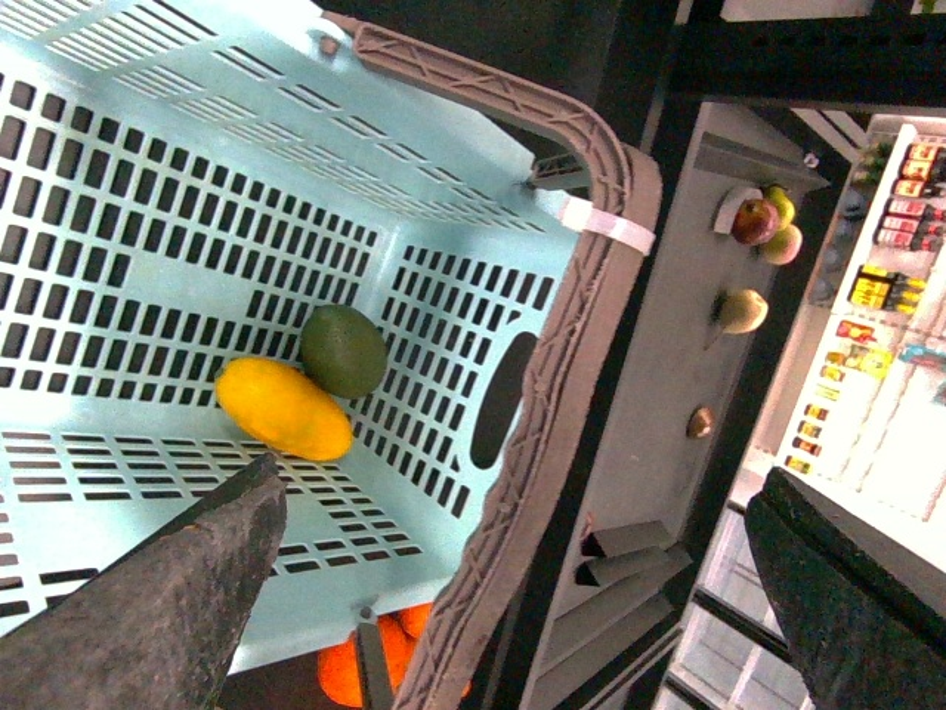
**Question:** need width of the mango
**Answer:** ~5.6 centimeters

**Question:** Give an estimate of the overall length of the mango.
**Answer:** ~11.2 centimeters

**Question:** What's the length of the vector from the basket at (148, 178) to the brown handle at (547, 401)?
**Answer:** ~29.9 centimeters

